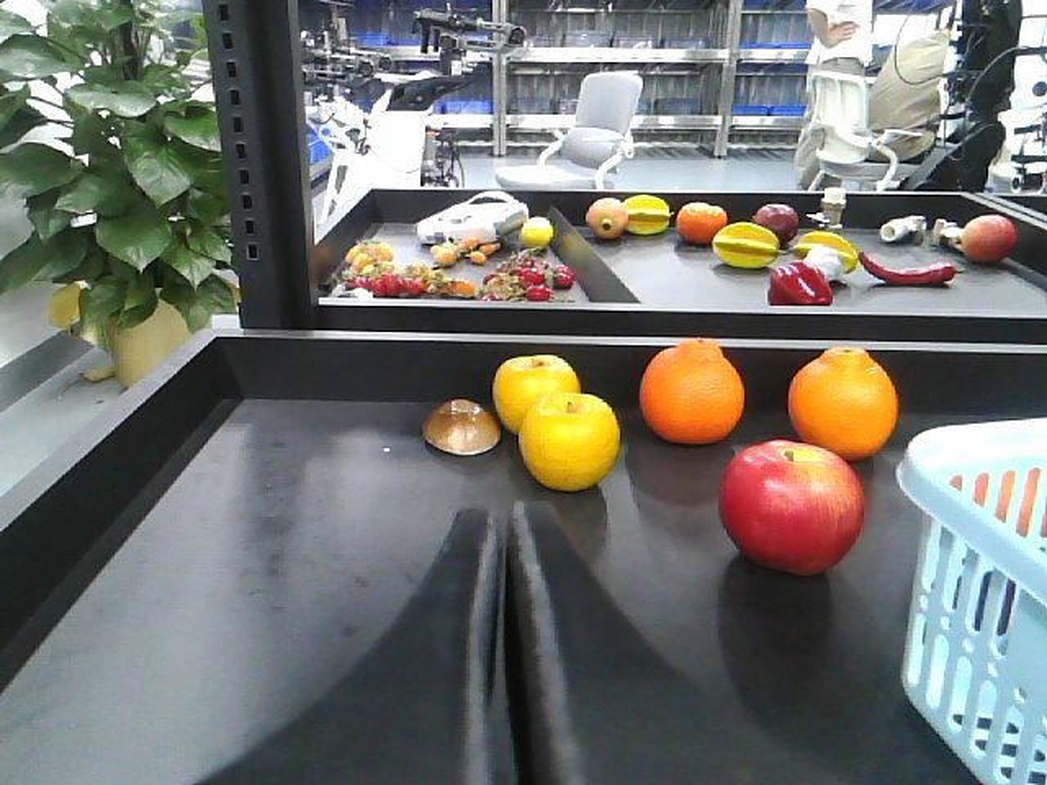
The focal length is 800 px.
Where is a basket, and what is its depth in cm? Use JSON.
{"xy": [975, 641], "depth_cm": 38.9}
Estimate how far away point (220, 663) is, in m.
0.478
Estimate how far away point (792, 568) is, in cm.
55.1
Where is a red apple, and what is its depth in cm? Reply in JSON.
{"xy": [790, 494], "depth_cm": 53.9}
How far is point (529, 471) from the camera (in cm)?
70.3
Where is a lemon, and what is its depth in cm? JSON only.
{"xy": [535, 233], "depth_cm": 139.6}
